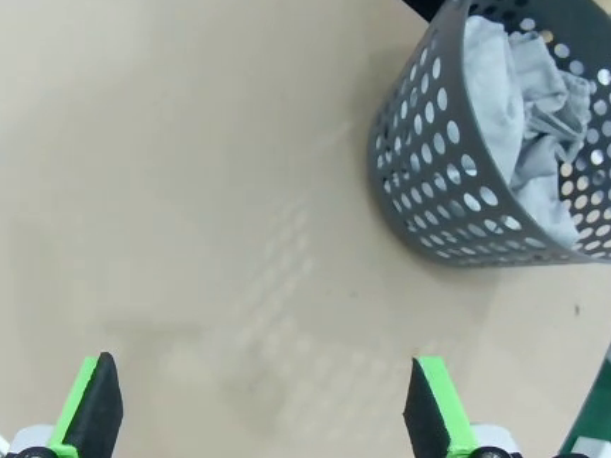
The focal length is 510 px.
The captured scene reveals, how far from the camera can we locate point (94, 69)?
418 millimetres

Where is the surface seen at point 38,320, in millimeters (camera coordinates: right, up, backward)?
(-209, -73, -362)

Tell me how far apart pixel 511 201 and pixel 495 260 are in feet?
0.343

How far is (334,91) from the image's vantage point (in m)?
0.483

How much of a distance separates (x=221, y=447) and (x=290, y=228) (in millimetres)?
193

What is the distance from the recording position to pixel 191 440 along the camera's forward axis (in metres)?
0.379

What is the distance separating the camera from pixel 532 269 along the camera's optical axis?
0.508 meters

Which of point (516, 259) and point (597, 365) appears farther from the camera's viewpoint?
point (597, 365)

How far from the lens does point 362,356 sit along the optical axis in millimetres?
435

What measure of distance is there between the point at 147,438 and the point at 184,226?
0.578ft

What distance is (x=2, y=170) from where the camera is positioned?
37.6cm

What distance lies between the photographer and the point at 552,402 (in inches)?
19.18

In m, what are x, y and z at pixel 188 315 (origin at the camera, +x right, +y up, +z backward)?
(-0.093, -0.070, -0.399)

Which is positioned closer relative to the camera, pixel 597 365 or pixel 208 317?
pixel 208 317

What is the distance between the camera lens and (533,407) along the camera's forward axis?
0.478 metres

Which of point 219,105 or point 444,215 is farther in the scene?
point 219,105

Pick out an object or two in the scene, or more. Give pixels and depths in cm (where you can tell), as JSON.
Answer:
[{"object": "basket", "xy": [436, 156], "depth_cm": 33.3}, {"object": "pants", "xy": [528, 106]}]

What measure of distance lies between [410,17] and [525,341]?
0.369 metres
